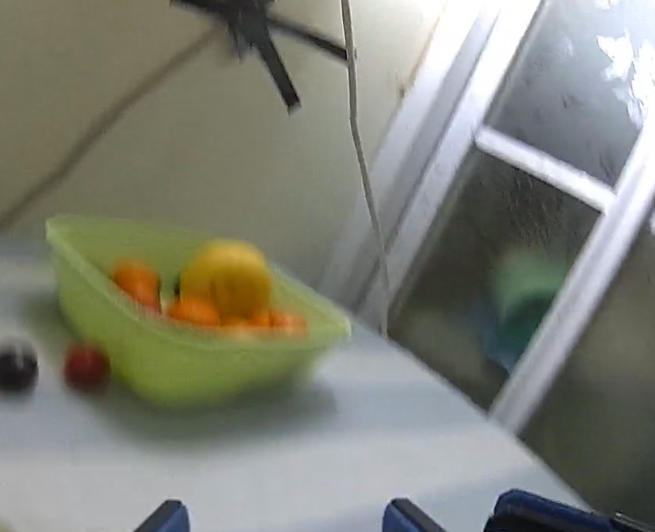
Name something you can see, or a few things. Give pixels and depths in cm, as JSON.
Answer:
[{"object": "green basket", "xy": [204, 362], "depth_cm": 29.5}, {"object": "dark fruit", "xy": [14, 365], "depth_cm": 25.8}, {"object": "red fruit", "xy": [85, 365], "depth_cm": 28.8}, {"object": "large yellow citrus", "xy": [225, 286], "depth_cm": 39.8}]

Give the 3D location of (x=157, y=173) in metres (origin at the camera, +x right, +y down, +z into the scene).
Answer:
(-0.171, -0.098, 0.573)

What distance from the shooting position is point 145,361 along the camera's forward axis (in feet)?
0.965

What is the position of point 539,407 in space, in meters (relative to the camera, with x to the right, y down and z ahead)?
(0.228, 0.143, 0.578)

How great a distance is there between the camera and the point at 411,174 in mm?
756

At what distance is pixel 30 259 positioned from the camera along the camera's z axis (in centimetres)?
44.2

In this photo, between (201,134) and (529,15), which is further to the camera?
(529,15)

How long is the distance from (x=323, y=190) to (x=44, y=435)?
1.765 feet

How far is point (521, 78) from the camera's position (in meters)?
0.690

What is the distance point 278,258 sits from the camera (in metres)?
0.737

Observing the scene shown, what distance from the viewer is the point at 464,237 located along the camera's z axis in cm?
72.8

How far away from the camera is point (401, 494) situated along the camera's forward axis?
326 mm

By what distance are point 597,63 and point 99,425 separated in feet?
2.136

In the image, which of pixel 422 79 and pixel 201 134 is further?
pixel 422 79

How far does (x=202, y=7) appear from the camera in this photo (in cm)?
51.6

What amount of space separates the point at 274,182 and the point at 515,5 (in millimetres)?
401

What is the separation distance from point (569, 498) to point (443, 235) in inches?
15.71

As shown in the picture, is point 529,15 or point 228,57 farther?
point 529,15
